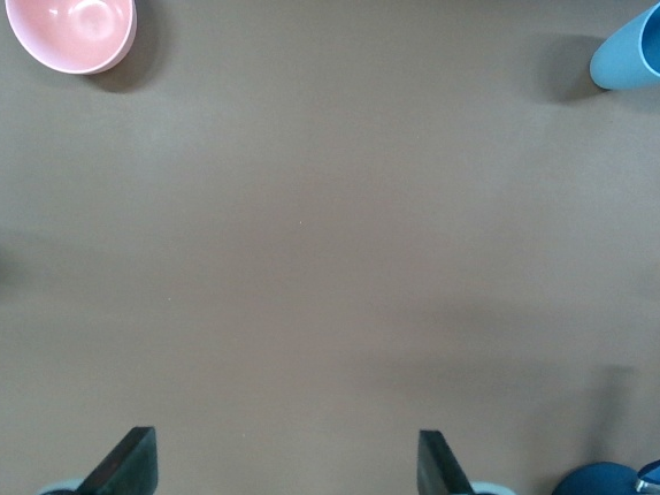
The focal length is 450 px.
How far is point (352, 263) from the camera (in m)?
0.585
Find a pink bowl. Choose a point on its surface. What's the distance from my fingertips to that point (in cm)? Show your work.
Where the fingertips would meet: at (292, 440), depth ~ 16.4 cm
Pink bowl: at (79, 37), depth ~ 51.9 cm
Ahead = object depth - fingertip depth = 51.9 - 16.4 = 35.5 cm
Right of the fingertips ~ -27.4 cm
Down from the fingertips ~ -34.3 cm
Total distance = sqrt(ahead**2 + right**2 + down**2) = sqrt(35.5**2 + (-27.4)**2 + (-34.3)**2) = 56.5 cm
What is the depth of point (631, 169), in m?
0.562
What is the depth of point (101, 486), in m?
0.113
